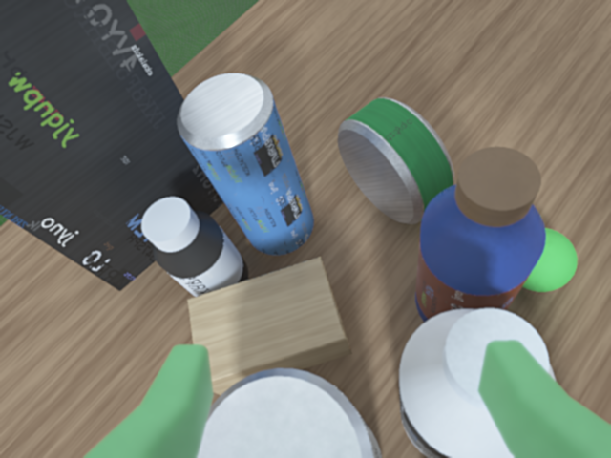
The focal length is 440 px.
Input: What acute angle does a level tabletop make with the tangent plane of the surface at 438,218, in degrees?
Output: 62°
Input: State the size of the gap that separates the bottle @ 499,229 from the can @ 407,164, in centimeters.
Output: 2.0 cm
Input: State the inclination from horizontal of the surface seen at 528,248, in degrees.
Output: 62°
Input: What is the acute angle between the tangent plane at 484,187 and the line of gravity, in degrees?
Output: 90°
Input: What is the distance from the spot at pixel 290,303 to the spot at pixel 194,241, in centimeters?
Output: 7.0 cm
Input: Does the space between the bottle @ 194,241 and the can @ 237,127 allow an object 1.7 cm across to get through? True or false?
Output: False
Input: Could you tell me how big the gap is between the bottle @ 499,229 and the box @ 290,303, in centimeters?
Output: 5.0 cm
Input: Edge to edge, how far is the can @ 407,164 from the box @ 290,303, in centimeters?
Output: 6.3 cm
